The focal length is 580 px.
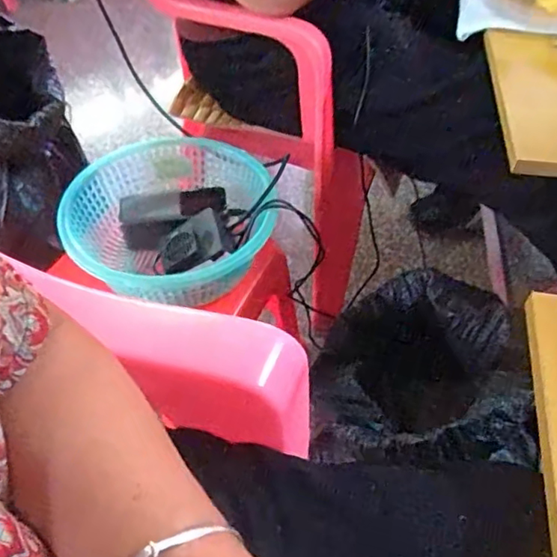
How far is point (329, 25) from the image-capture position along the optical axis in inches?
26.14

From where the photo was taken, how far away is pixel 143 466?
247mm

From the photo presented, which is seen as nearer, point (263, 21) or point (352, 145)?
point (263, 21)

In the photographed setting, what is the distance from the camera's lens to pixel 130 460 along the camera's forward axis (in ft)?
0.813

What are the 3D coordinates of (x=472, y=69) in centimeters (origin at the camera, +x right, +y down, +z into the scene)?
(21.0, -22.6, 62.5)

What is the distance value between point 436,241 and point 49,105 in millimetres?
758

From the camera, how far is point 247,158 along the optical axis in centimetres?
71.6

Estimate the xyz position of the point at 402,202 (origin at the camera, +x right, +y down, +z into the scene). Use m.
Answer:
(0.257, -0.158, 1.198)

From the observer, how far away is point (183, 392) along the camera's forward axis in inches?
14.40

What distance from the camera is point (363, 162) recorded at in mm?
779

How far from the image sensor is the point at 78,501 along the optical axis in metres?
0.239

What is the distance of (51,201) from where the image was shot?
0.757 meters

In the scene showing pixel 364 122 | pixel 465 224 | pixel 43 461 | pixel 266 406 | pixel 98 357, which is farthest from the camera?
pixel 465 224

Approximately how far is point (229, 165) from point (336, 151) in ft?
0.514

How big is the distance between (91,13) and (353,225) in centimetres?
142.0

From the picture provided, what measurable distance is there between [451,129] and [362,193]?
6.75 inches

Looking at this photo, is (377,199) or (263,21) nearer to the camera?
(263,21)

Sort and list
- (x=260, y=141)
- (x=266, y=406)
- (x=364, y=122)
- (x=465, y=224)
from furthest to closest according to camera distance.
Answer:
(x=465, y=224)
(x=260, y=141)
(x=364, y=122)
(x=266, y=406)

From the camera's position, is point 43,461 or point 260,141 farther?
point 260,141

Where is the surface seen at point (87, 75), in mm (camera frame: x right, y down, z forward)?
(-511, -541, 1542)

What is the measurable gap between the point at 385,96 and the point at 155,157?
0.962 ft

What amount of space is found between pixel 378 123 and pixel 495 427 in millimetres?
385

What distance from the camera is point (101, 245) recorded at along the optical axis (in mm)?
731
